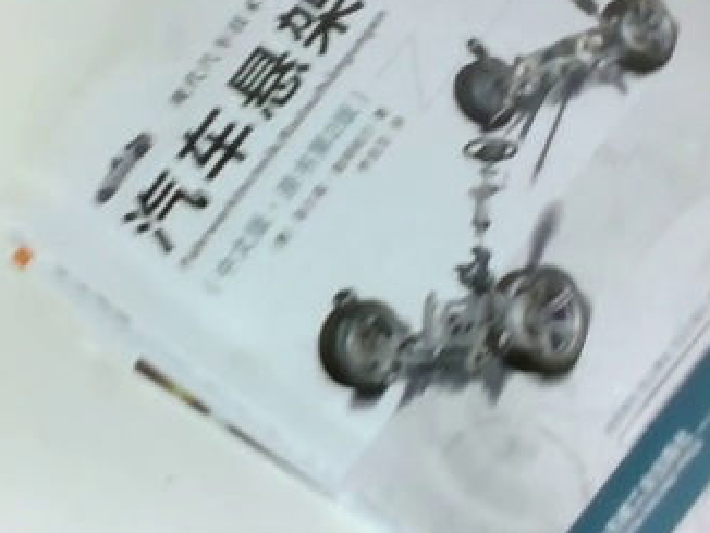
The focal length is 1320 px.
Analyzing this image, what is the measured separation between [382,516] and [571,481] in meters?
0.05

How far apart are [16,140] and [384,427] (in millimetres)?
197

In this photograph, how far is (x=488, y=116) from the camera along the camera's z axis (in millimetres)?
401

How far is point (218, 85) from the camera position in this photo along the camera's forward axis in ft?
1.40

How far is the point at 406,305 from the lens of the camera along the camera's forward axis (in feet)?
1.26

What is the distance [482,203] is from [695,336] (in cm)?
7.1

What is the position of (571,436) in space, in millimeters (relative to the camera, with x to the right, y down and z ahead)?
(58, 46, 361)

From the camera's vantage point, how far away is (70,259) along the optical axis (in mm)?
421

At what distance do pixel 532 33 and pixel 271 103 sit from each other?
3.21 inches

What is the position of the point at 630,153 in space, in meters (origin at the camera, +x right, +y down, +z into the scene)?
(0.077, -0.031, 0.386)

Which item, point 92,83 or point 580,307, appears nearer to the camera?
point 580,307

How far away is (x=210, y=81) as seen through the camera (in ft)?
1.41

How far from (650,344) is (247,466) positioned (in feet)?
0.44

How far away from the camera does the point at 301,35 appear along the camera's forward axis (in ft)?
1.40

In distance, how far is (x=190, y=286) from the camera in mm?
405

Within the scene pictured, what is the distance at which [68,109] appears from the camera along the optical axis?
1.435ft

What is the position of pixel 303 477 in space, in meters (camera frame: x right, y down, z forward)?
(-0.015, 0.064, 0.395)

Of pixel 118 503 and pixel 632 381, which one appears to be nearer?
pixel 632 381

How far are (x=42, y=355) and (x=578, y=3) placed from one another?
0.688ft

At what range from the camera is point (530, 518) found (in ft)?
1.17
